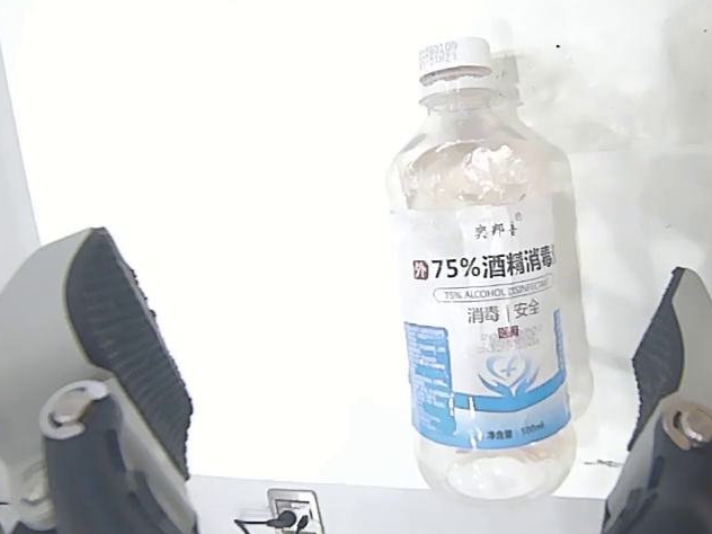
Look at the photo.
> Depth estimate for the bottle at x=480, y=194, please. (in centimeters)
~19 cm.
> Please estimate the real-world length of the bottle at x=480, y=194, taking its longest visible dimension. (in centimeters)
~17 cm.
